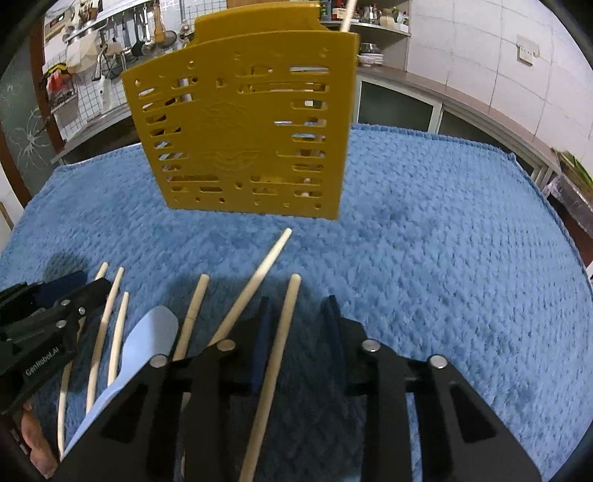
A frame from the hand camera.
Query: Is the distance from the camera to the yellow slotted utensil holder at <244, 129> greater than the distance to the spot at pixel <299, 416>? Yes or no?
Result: Yes
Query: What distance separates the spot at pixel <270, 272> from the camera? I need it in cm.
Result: 13.9
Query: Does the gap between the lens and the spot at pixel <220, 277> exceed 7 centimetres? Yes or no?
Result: Yes
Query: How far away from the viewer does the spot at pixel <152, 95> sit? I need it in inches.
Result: 4.0
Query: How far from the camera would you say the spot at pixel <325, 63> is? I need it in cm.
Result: 8.8
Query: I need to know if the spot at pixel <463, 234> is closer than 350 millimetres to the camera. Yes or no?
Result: Yes
